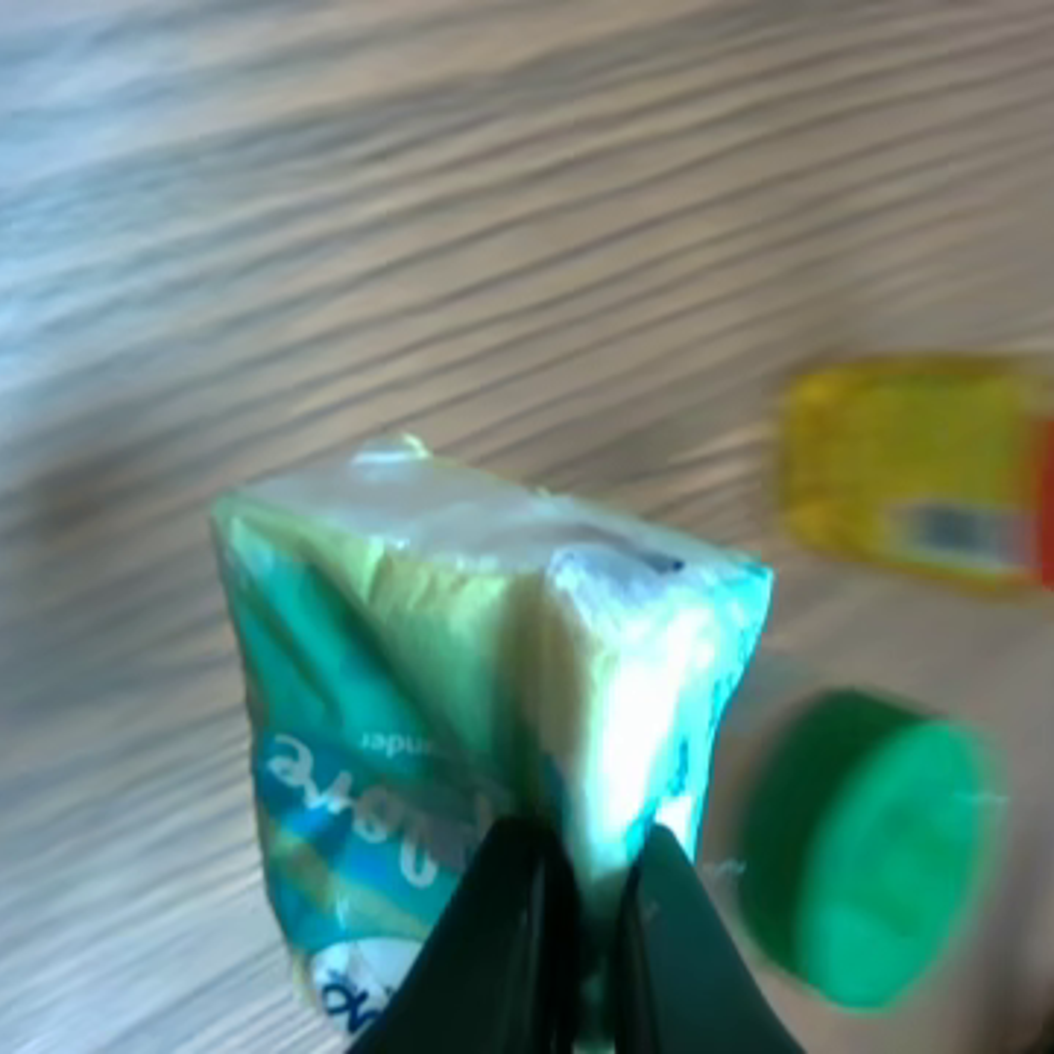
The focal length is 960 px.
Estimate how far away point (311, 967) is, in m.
0.110
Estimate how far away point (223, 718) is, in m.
0.189
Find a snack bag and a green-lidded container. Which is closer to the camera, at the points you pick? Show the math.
Snack bag: pixel (499, 633), depth ≈ 8.5 cm
Green-lidded container: pixel (876, 803), depth ≈ 19.2 cm
Comparison: 8.5 < 19.2
Answer: snack bag
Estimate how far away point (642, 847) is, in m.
0.084
